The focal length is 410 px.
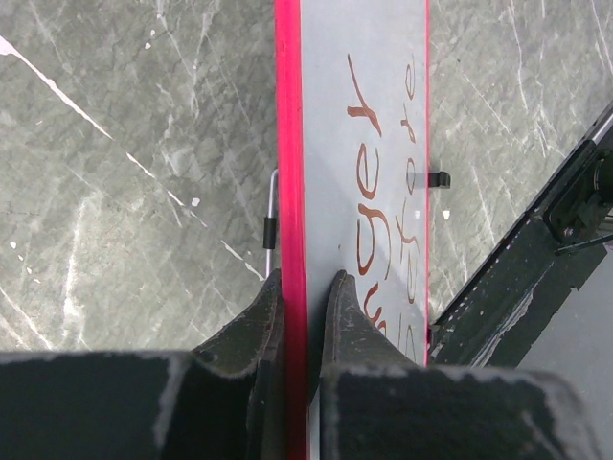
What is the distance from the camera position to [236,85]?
34.0 cm

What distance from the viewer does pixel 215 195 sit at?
343 mm

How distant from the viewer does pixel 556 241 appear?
0.464 metres

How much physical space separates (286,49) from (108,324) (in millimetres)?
290

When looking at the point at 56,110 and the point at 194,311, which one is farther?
the point at 194,311

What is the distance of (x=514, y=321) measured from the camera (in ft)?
1.484

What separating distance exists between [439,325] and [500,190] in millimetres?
160

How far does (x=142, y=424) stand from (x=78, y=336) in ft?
1.110

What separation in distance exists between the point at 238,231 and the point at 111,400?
32.2 centimetres

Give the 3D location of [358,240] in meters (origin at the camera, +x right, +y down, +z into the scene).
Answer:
(0.021, 0.004, 0.168)

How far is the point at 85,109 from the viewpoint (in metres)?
0.309

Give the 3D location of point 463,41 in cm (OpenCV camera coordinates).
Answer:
(15.6, -18.8, 40.3)

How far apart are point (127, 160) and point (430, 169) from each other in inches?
10.62

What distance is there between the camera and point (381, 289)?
210 mm

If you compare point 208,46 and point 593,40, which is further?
point 593,40

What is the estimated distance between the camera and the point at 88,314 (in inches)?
12.69

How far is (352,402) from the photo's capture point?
0.108 ft

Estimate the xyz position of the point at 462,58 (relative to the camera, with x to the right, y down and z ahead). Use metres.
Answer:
(0.156, -0.171, 0.404)

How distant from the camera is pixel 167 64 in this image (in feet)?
1.057

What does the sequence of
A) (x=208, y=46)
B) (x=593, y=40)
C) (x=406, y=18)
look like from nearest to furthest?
(x=406, y=18) < (x=208, y=46) < (x=593, y=40)

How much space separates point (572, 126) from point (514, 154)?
0.093 metres

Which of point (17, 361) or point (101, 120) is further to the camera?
point (101, 120)

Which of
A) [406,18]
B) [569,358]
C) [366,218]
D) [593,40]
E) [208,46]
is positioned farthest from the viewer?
[569,358]
